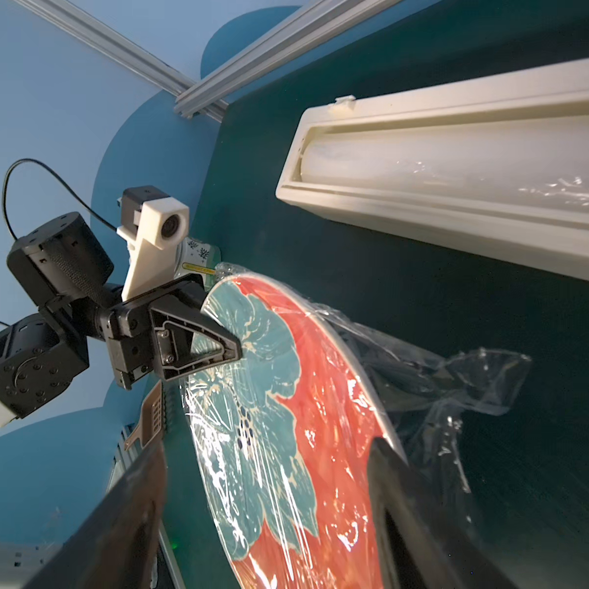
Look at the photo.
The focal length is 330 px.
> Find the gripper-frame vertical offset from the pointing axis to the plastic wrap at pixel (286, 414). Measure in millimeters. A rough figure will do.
Down 68mm.
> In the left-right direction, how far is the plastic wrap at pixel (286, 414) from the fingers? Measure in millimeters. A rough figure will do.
Right 17mm.
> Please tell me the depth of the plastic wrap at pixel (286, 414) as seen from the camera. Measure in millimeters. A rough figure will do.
201mm.
